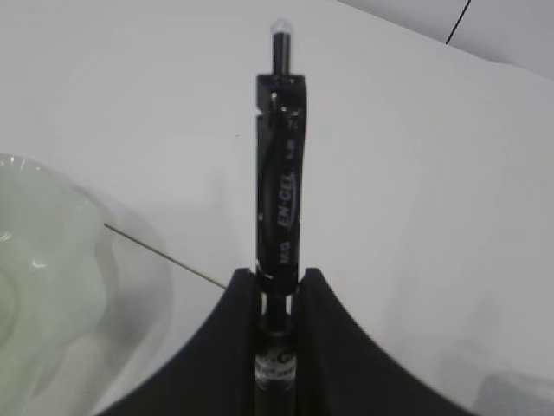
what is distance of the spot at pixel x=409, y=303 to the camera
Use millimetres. 370 millimetres, roughly.
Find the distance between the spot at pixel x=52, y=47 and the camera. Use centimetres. About 51.4 centimetres.
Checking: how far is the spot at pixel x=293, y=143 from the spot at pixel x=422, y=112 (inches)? Somewhere around 20.2 inches.
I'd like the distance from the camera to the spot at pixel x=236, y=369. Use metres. Depth: 0.071 metres.
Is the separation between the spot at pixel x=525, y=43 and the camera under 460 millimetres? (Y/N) N
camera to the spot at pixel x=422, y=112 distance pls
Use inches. Its depth is about 22.3 inches.
